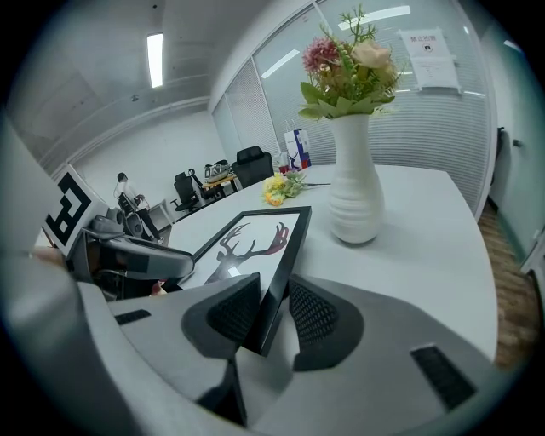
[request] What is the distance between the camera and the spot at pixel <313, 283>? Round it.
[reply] By my estimate, the spot at pixel <313, 283> is 0.09 m from the camera.
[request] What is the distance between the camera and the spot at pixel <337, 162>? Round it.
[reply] By my estimate, the spot at pixel <337, 162> is 0.17 m from the camera.
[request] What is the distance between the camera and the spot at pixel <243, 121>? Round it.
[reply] By my estimate, the spot at pixel <243, 121> is 2.05 m from the camera.
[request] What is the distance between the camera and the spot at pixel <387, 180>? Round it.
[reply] By my estimate, the spot at pixel <387, 180> is 0.39 m from the camera.
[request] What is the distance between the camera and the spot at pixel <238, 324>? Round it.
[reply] By my estimate, the spot at pixel <238, 324> is 0.07 m from the camera.
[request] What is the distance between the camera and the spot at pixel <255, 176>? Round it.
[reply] By my estimate, the spot at pixel <255, 176> is 1.60 m from the camera.
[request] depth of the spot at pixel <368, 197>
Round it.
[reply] The distance from the camera to the spot at pixel <368, 197> is 0.15 m.
